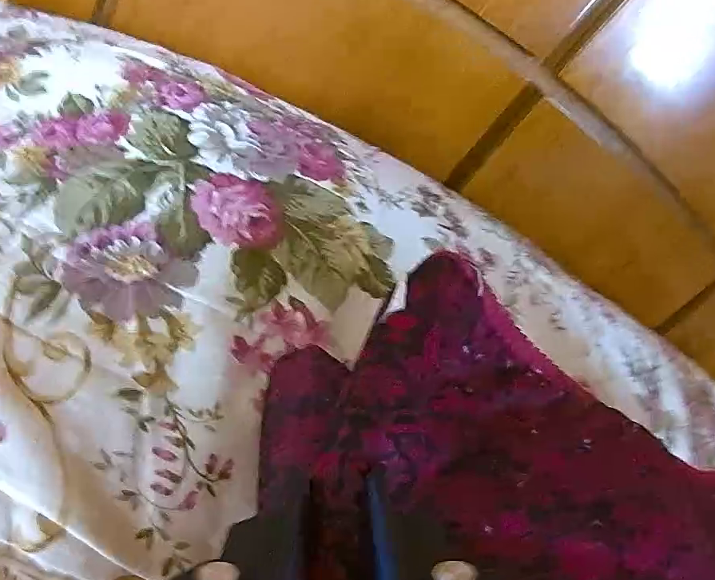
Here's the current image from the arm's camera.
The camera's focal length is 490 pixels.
- Which lies at a shorter distance from the camera: pixel [21, 574] or pixel [371, 167]?
- pixel [21, 574]
- How far is pixel [76, 231] beyond pixel [53, 509] as seen from the camera? Roughly is fine. Don't use digits.
- seventy-four millimetres
- Compare the depth of pixel [633, 147] and pixel [201, 329]. Which is farther?
- pixel [633, 147]
- How far from pixel [53, 509] is pixel [371, 167]? Roughly is fine. Don't use digits.
- three hundred twenty-three millimetres
- Please report the distance between the lens and pixel [224, 13]. Roughly is fine. Don't use digits.
- three hundred seventy-seven millimetres
